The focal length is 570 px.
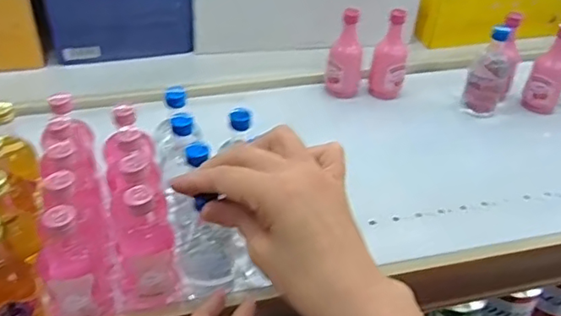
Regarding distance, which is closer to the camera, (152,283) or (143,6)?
(152,283)

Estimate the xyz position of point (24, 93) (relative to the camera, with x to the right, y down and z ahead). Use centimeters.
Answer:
(-28.7, -7.2, 63.6)

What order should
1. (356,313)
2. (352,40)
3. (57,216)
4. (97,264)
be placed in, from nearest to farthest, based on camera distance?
(356,313) < (57,216) < (97,264) < (352,40)

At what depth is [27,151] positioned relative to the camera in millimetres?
474

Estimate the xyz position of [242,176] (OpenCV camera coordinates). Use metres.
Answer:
(-0.023, 0.011, 0.338)

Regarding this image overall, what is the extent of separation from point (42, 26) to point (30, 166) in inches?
9.73

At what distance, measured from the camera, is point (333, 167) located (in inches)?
14.80

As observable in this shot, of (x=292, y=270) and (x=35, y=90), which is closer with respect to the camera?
(x=292, y=270)

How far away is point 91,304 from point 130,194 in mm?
84

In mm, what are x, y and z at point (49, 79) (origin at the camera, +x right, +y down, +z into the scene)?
(-264, -90, 648)

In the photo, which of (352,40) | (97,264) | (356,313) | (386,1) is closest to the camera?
(356,313)

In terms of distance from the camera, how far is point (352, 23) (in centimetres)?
61.2

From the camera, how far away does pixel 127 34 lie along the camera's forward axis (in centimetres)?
69.9

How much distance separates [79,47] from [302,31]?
0.894 ft

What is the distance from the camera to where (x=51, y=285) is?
14.69 inches

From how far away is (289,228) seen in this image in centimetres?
31.9

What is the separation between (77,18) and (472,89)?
0.461 metres

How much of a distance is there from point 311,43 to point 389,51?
0.128 metres

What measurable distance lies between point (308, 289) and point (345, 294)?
0.068 feet

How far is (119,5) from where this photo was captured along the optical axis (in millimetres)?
665

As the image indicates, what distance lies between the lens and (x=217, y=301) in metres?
0.392

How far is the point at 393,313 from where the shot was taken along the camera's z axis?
0.325m

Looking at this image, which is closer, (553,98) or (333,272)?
(333,272)
